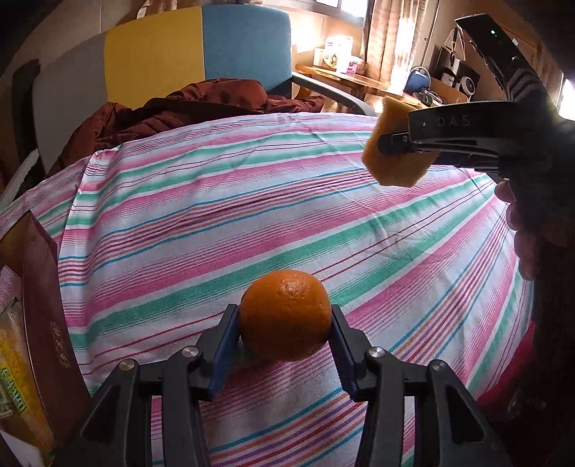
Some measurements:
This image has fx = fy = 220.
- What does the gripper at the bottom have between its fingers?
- An orange fruit
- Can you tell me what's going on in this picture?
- A black gripper is closed around an orange fruit on a table covered with a striped cloth, while another black gripper holds a yellowish sponge-like block nearby.
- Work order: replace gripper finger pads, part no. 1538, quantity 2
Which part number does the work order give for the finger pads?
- The work order gives part number 1538.
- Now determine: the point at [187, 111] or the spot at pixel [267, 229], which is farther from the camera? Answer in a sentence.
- Of the point at [187, 111] and the spot at pixel [267, 229], the one with the larger depth is the point at [187, 111].
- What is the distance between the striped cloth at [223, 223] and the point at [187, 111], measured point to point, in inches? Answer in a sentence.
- The real-world distance between the striped cloth at [223, 223] and the point at [187, 111] is approximately 13.4 inches.
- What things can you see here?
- I can see an orange fruit, a striped cloth, two black grippers, a yellowish sponge-like block, a dark box, a chair and some dark reddish-brown fabric.
